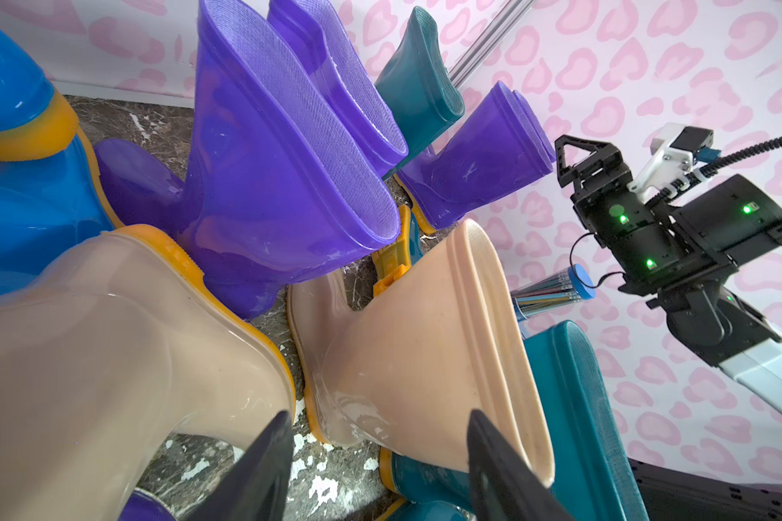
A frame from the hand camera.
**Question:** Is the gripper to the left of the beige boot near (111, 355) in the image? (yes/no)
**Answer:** No

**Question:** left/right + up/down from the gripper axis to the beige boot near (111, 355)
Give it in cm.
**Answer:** Left 14.8 centimeters, down 2.9 centimeters

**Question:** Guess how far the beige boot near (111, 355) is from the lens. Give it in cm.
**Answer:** 16.2 centimeters

